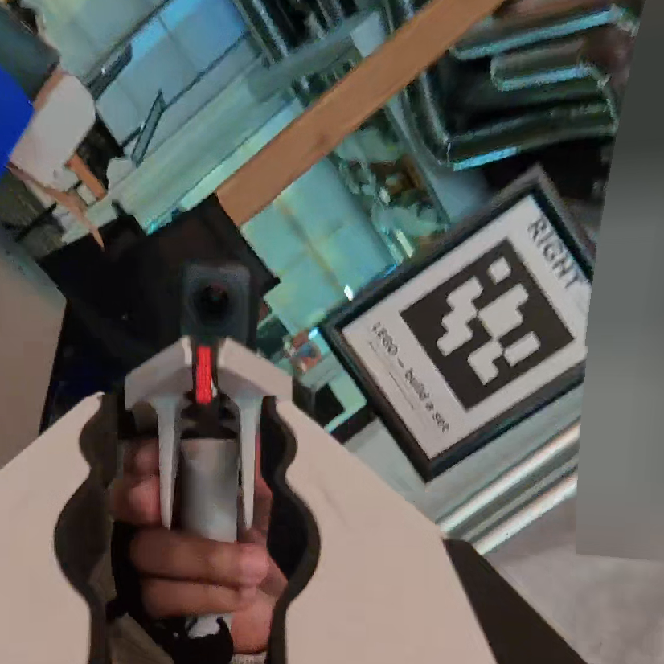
Q1. The spot at pixel (11, 191): less than 2 m from camera? Reply YES or NO.
A1. NO

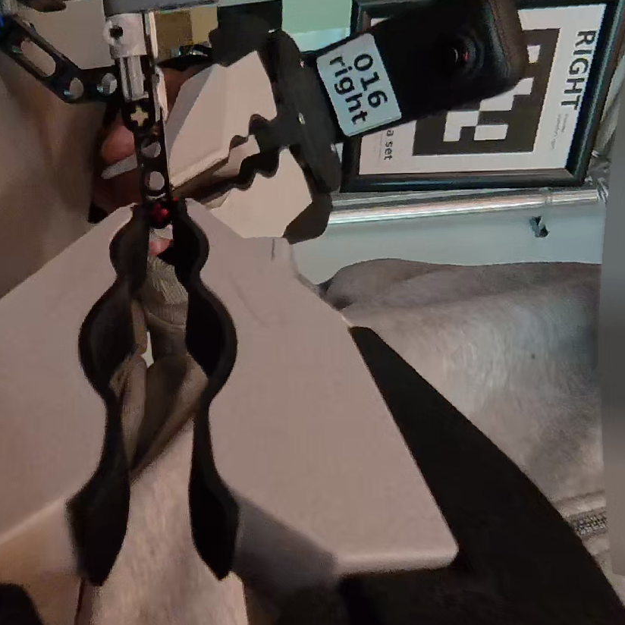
Q2. The spot at pixel (393, 505): less than 0.15 m from camera? Reply YES or NO.
A2. YES

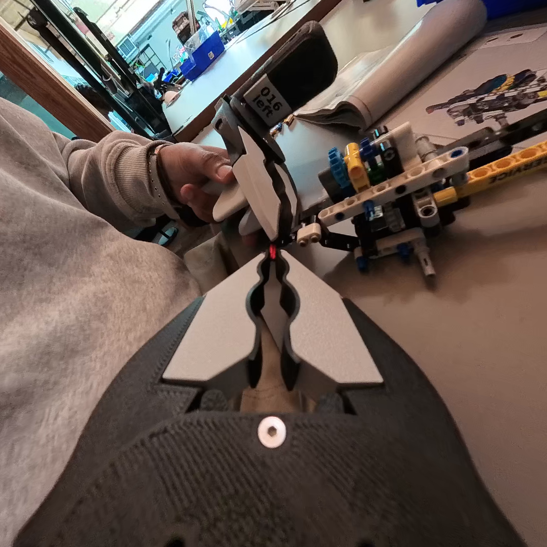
Q3. The spot at pixel (410, 147): less than 0.2 m from camera? Reply YES or NO.
A3. YES

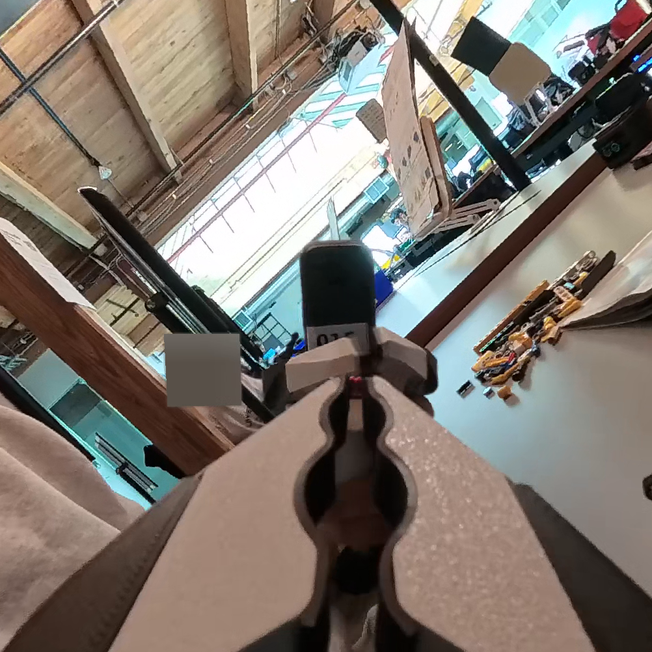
Q4. The spot at pixel (206, 475): less than 0.2 m from camera? Reply YES or NO.
A4. YES

